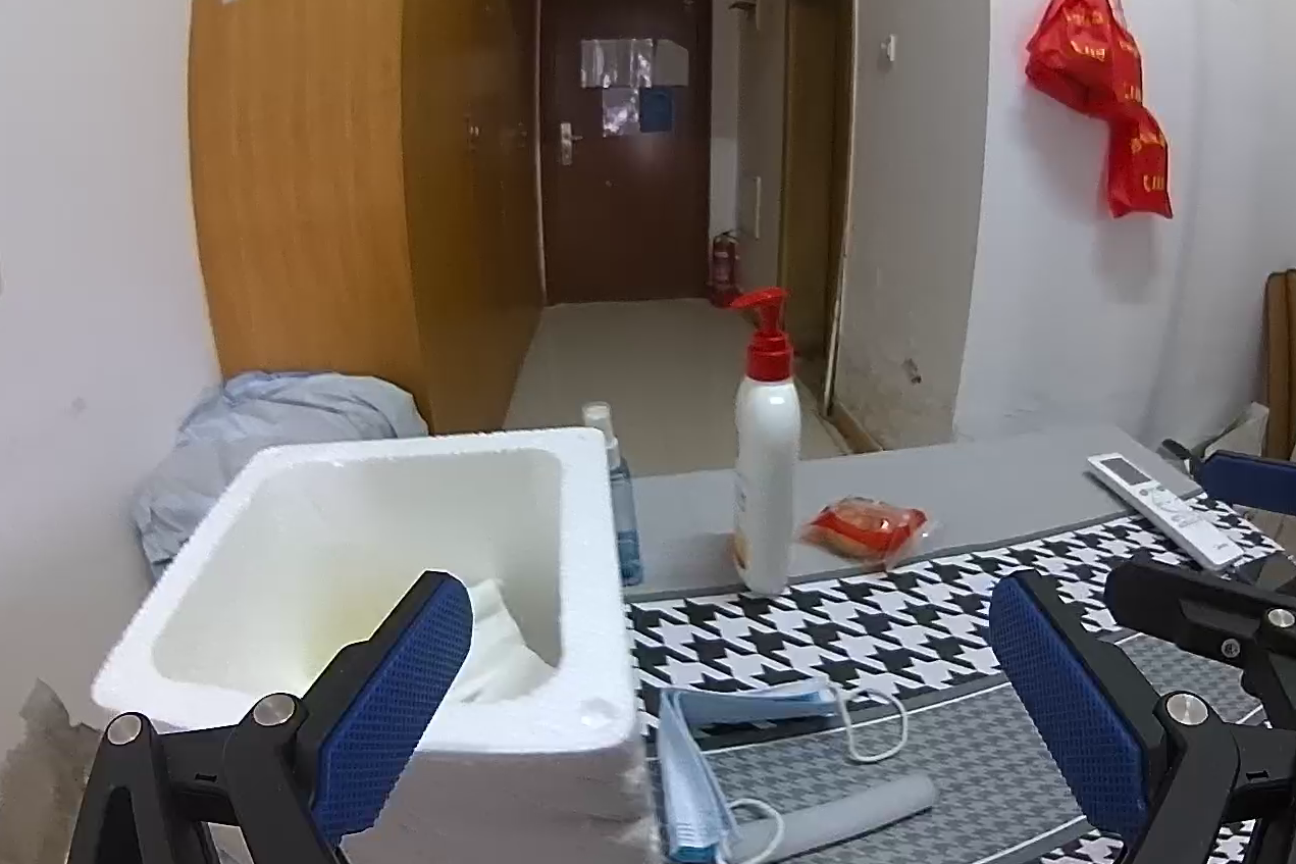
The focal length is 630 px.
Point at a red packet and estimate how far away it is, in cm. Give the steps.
Pixel: (865, 529)
Edges: (810, 521), (916, 542)
Span in pixels = √((916 - 810)² + (542 - 521)²) = 108 px
True span ≈ 8.1 cm
Depth = focal length · true span / span in pixels = 630 · 8.1 / 108 = 47.2 cm
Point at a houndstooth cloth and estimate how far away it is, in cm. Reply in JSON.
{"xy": [827, 631], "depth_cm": 37.7}
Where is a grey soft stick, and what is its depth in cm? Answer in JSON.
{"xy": [852, 810], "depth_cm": 24.2}
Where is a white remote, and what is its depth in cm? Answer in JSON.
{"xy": [1169, 509], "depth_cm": 45.0}
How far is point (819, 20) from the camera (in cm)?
240.9
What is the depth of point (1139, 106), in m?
1.153
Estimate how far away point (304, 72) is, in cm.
100.1
